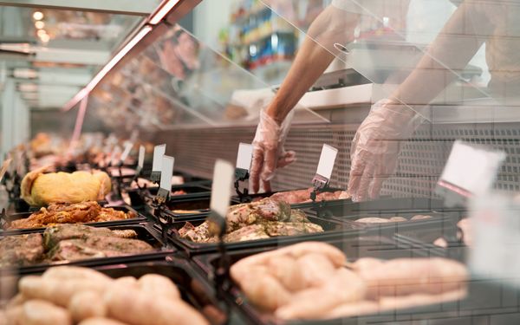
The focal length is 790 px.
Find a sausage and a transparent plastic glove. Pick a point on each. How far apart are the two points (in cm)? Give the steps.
Sausage: at (414, 276), depth ≈ 83.1 cm
Transparent plastic glove: at (379, 147), depth ≈ 130.0 cm
Gap across the image ≈ 14.8 cm
Depth gap = 130.0 − 83.1 = 46.9 cm
Distance = √(gap across the image² + depth gap²) = √(14.8² + 46.9²) = 49.2 cm
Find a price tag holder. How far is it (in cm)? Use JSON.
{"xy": [220, 196], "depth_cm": 90.7}
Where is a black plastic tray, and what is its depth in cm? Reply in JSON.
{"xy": [268, 242], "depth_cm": 105.6}
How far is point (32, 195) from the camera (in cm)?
166.0
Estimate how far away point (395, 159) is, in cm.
129.1
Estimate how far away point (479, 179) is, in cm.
83.8
